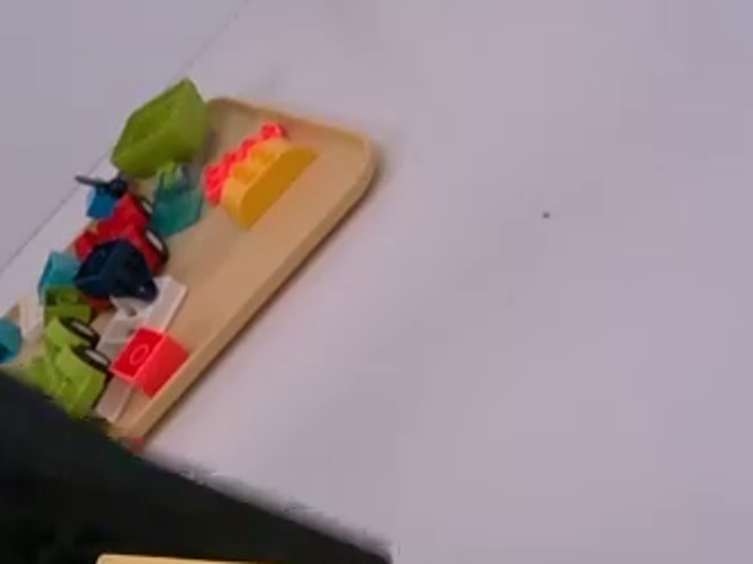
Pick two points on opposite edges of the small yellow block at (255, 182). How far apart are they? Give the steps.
Real size ~ 5.5 cm
Edge pixels: (229, 211), (291, 144)
Size in the image = sqrt((291 - 229)**2 + (211 - 144)**2) = 91 px
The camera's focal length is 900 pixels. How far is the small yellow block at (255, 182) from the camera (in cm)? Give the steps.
Distance = focal length * real size / size in the image = 900 * 5.5 / 91 = 54.4 cm
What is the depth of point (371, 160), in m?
0.486
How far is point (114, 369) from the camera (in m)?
0.495
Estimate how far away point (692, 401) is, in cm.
28.2
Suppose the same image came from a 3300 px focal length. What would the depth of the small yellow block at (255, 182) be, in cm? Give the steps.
Distance = focal length * real size / size in the image = 3300 * 5.5 / 91 = 199.5 cm
